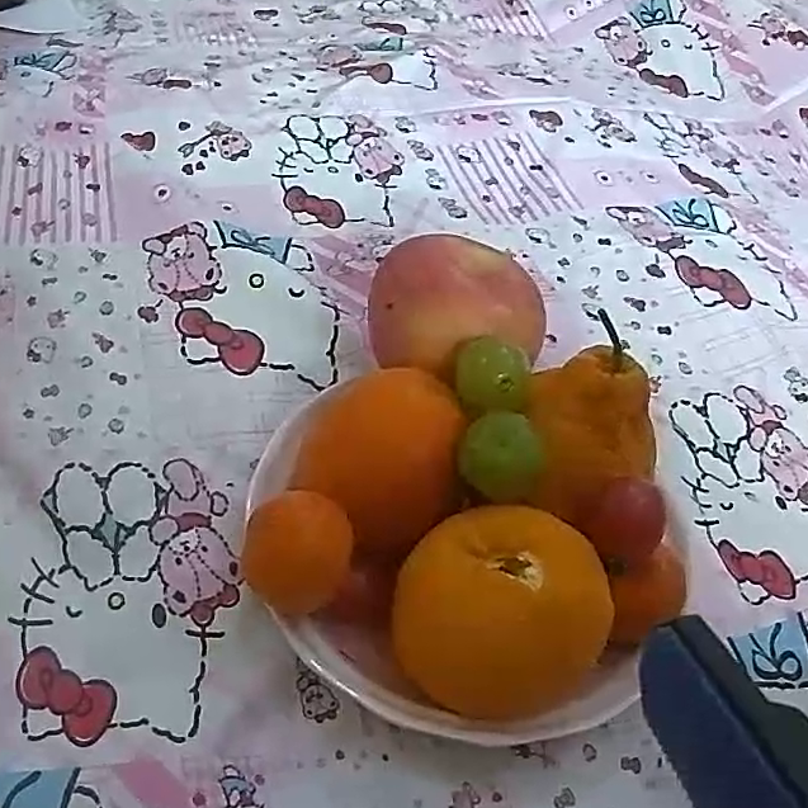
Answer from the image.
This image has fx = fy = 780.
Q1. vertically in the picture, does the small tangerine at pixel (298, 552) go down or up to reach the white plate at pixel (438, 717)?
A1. down

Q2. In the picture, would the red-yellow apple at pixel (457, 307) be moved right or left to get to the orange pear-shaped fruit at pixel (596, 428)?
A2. right

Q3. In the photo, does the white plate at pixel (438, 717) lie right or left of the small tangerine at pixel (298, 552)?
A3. right

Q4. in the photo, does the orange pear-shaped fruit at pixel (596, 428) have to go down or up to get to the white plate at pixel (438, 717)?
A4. down

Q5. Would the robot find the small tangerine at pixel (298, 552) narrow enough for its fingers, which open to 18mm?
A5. no

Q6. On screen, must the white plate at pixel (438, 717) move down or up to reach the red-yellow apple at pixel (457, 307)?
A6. up

